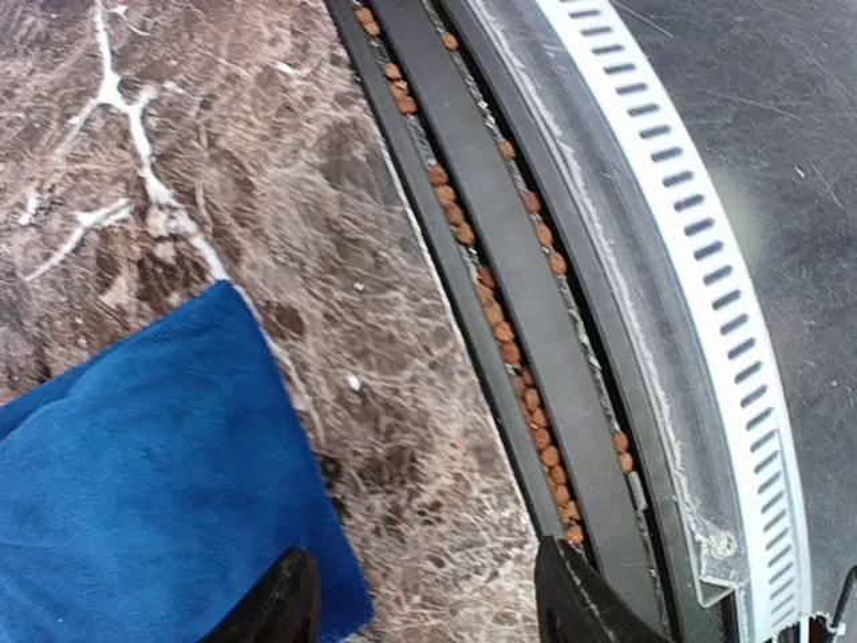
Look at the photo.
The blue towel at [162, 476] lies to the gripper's left.
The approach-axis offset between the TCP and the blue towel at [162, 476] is 50 millimeters.
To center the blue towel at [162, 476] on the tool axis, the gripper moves 100 millimeters left and 27 millimeters down.
